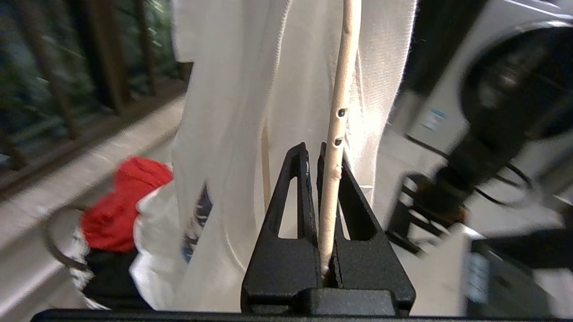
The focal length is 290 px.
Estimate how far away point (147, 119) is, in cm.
88.5
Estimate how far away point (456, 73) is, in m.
1.182
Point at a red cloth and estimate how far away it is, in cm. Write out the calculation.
Position in the image: (142, 175)
Edges: (98, 248), (149, 159)
Size in pixels = √((149 - 98)² + (248 - 159)²) = 103 px
Physical size ≈ 20.8 cm
Depth = focal length × physical size / size in pixels = 290 × 20.8 / 103 = 58.6 cm
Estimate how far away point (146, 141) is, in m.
0.836
